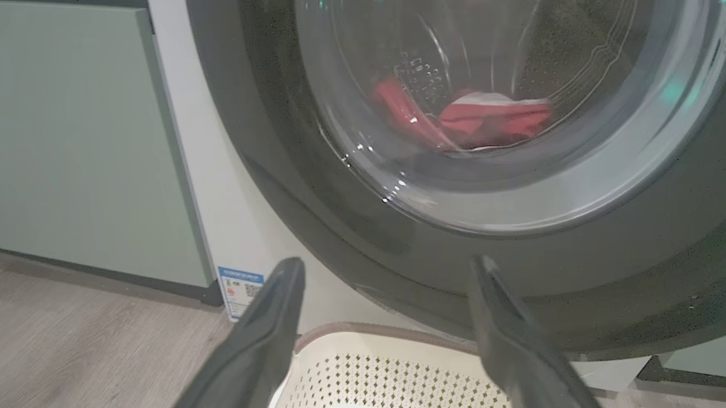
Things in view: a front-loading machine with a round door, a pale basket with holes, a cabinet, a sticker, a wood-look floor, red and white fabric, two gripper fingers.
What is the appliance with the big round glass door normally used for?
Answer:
It is normally used for washing laundry.
Work out how far the spot at x=575, y=96 is from the spot at x=59, y=21. Answer in cm.
Answer:
55.4 centimetres
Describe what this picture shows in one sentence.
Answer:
Two dark gripper fingers reach toward a pale perforated basket in front of a front-loading washing machine with red and white fabric inside, beside a pale green cabinet on a wood-look floor.
Work out how far the blue label located at x=240, y=289 is from the spot at x=63, y=371. Answer in cm.
Answer:
31.4 centimetres
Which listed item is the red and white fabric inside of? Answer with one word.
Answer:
Machine
Please compute the straight-line distance between the white washing machine located at x=199, y=164 and the point located at x=482, y=119. Answer in cm.
Answer:
33.9 centimetres
